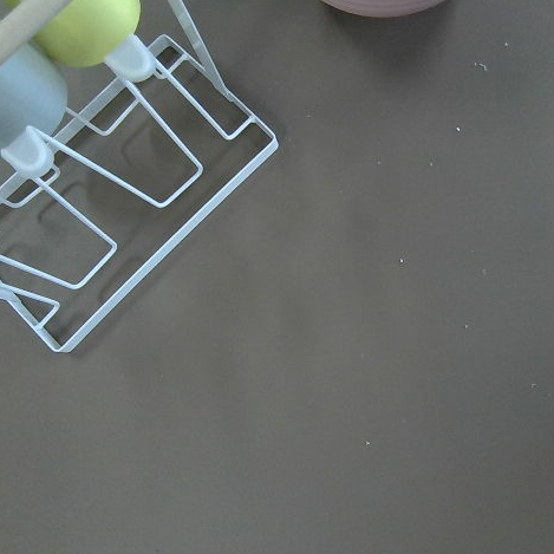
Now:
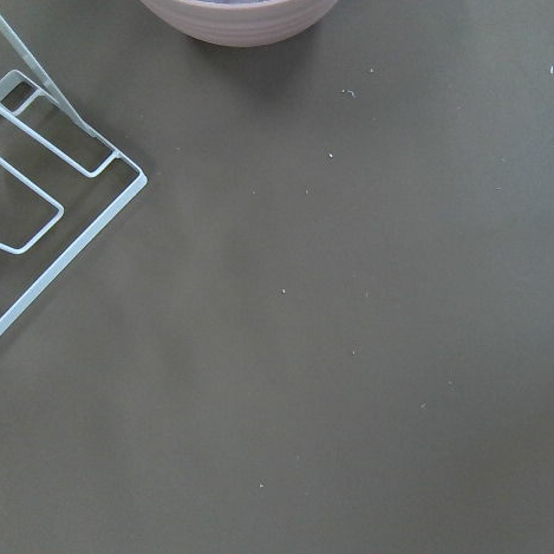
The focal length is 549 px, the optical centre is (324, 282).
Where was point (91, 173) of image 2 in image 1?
[229, 135]
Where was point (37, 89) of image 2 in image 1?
[183, 53]
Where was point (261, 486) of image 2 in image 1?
[367, 443]
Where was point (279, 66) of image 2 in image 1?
[412, 37]
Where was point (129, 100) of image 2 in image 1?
[266, 67]
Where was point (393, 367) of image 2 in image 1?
[506, 345]
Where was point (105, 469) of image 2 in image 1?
[226, 410]
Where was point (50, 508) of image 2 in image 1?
[176, 439]
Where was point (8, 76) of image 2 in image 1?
[159, 39]
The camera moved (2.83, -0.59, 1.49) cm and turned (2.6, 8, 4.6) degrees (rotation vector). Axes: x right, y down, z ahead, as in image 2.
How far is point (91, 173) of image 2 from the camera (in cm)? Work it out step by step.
Match in image 1: (229, 135)
Lens distortion: small
Corrected for the turn = (229, 135) rotated by (-2.6, -8, -4.6) degrees = (138, 168)
Shift in x = 138 - 91 = 47 px
Pixels from centre = 138 - 324 = -186 px
Depth = (focal length * move right - pixels from centre * move ahead) / shift = (549 * 2.83 - (-186) * 1.49) / 47 = (1553.67 - (-277.14)) / 47 = 1830.81 / 47 = 39.0 cm
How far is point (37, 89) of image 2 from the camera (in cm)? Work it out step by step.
Match in image 1: (183, 53)
Lens distortion: small
Corrected for the turn = (183, 53) rotated by (-2.6, -8, -4.6) degrees = (83, 87)
Shift in x = 83 - 37 = 46 px
Pixels from centre = 83 - 324 = -241 px
Depth = (focal length * move right - pixels from centre * move ahead) / shift = (549 * 2.83 - (-241) * 1.49) / 46 = (1553.67 - (-359.09)) / 46 = 1912.76 / 46 = 41.6 cm
